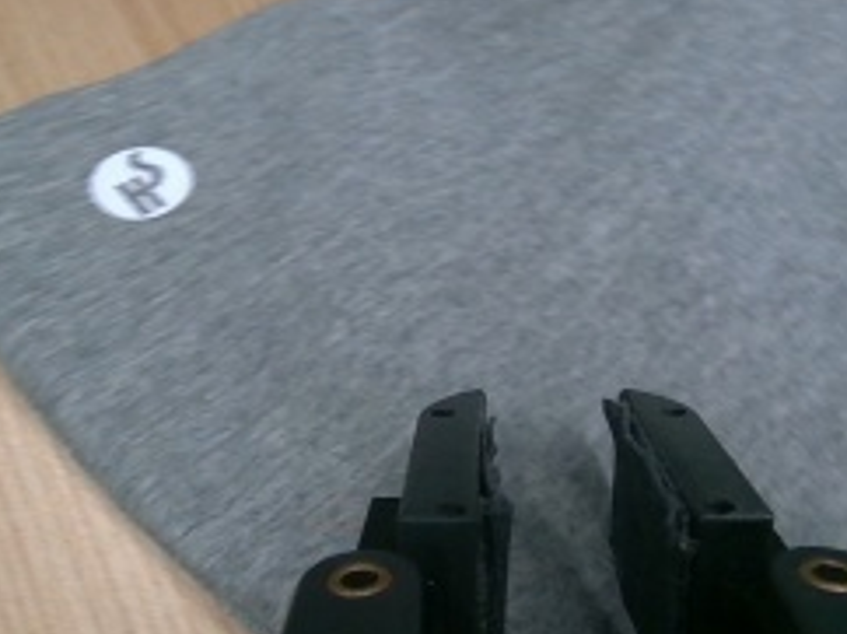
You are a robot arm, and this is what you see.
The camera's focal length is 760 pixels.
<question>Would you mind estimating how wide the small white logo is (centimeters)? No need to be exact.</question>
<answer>2 cm</answer>
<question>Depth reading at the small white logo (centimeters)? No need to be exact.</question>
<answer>14 cm</answer>
